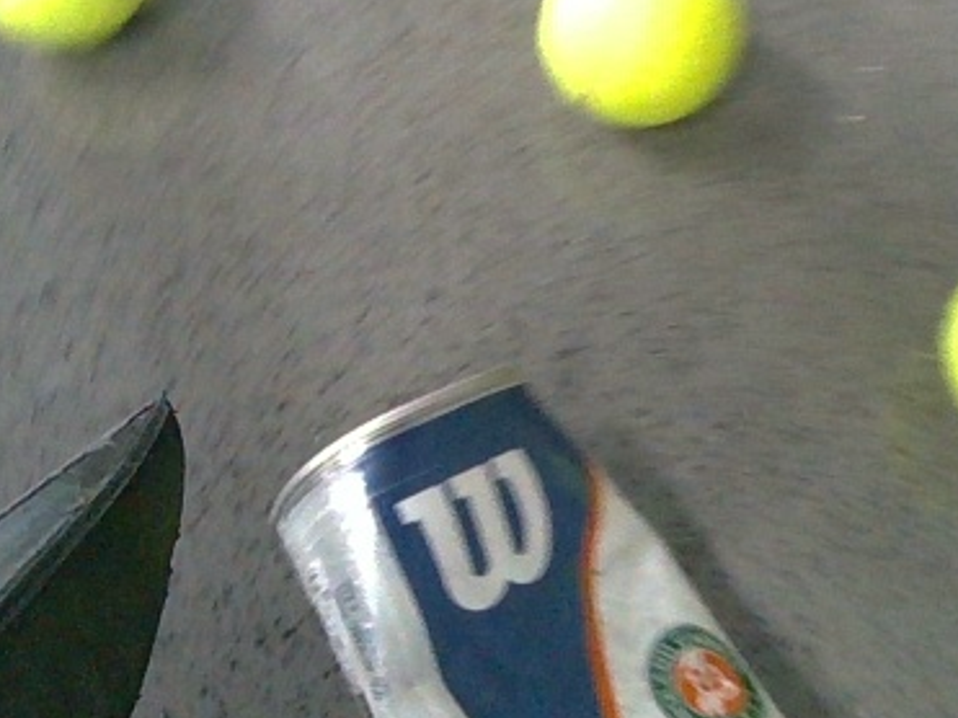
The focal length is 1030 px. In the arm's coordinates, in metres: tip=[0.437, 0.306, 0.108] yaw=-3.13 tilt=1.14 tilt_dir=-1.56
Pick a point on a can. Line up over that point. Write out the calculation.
Can: pixel (530, 649)
Spot straight below the gripper: (533, 699)
Error right in the image: about 0.000 m
Error up in the image: about 0.010 m
Image right, in the arm's axes = (cos(yaw), sin(yaw)) = (cos(-3.13), sin(-3.13)) = (-1.000, -0.012)
Image up, in the arm's axes = (-sin(yaw), cos(yaw)) = (0.012, -1.000)
Move = error right * image right + error up * image up = 0.000 * (-1.000, -0.012) + 0.010 * (0.012, -1.000) = (0.000, -0.010) m
New position = tip + move = (0.437, 0.306) + (0.000, -0.010) = (0.437, 0.296) m
Length of the move = sqrt(0.000^2 + (-0.010)^2) = 0.010 m
Lined up before the move (within 0.02 m)? 0.010 < 0.02, so yes
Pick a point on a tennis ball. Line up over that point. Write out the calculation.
Tennis ball: pixel (646, 9)
Spot straight below the gripper: (533, 699)
Error right in the image: about 0.035 m
Error up in the image: about 0.201 m
Image right, in the arm's axes = (cos(yaw), sin(yaw)) = (cos(-3.13), sin(-3.13)) = (-1.000, -0.012)
Image up, in the arm's axes = (-sin(yaw), cos(yaw)) = (0.012, -1.000)
Move = error right * image right + error up * image up = 0.035 * (-1.000, -0.012) + 0.201 * (0.012, -1.000) = (-0.033, -0.201) m
New position = tip + move = (0.437, 0.306) + (-0.033, -0.201) = (0.404, 0.105) m
Length of the move = sqrt((-0.033)^2 + (-0.201)^2) = 0.204 m
Lined up before the move (within 0.02 m)? 0.204 >= 0.02, so no
